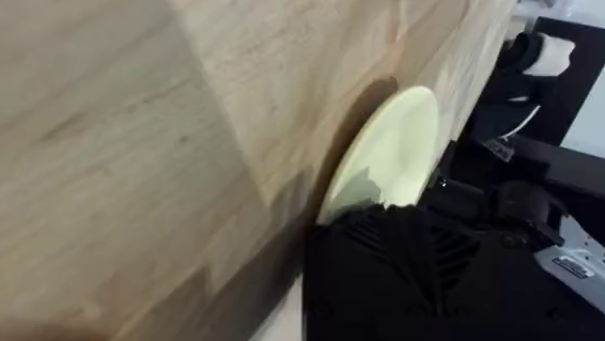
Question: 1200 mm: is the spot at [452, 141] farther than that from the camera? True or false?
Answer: False.

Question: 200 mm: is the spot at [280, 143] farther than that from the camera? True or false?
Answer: False.

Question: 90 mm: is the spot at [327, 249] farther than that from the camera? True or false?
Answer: True.

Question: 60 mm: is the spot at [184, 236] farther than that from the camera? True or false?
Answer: True.

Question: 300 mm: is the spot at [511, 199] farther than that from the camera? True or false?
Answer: True.

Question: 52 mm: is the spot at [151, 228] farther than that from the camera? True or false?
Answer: True.

